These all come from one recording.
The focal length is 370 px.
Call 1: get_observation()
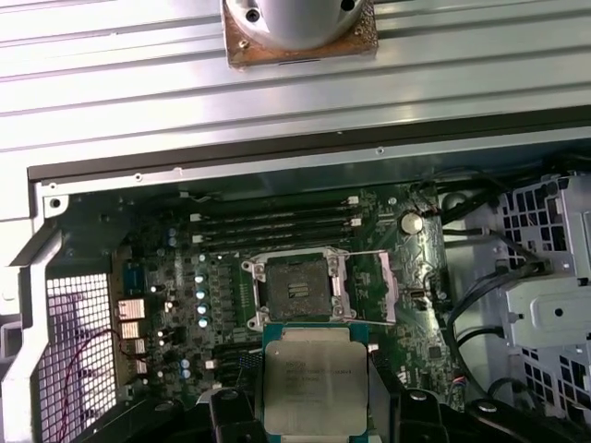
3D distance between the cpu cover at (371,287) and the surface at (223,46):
11.5 inches
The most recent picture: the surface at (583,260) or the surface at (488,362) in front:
the surface at (583,260)
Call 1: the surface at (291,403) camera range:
6.0 inches
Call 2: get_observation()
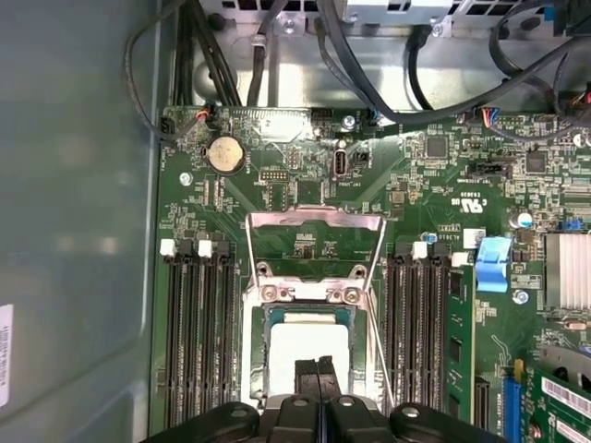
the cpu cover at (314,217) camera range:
8.1 inches
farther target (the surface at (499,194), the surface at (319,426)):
the surface at (499,194)
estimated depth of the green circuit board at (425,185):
8.4 inches
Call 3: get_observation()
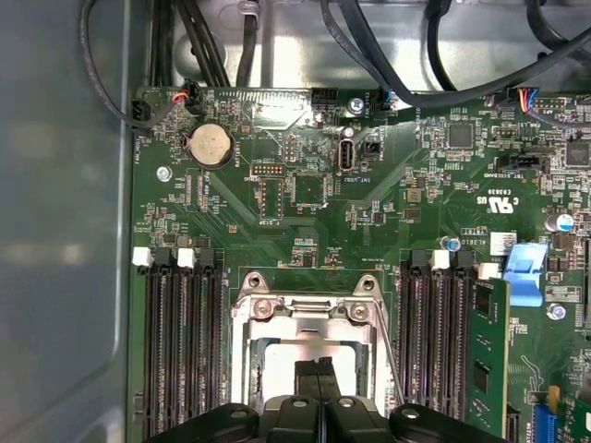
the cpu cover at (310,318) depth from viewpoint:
6.8 inches
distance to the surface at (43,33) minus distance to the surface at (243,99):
-2.3 inches
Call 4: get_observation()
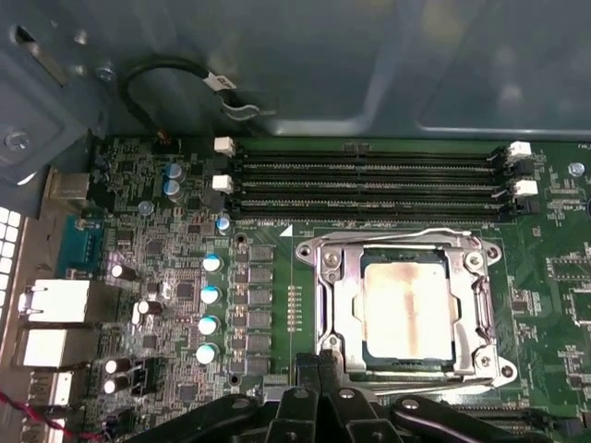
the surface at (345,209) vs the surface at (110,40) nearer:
the surface at (110,40)
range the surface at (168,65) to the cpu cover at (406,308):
5.7 inches
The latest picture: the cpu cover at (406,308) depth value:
6.6 inches
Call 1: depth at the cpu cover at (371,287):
13.7 inches
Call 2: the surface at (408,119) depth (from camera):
8.0 inches
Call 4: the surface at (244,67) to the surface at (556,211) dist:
6.8 inches
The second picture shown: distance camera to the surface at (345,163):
7.8 inches
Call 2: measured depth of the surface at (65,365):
5.3 inches
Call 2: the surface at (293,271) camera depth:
8.3 inches
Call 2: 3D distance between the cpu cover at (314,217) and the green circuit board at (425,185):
2.7 inches
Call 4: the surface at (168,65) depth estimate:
5.6 inches
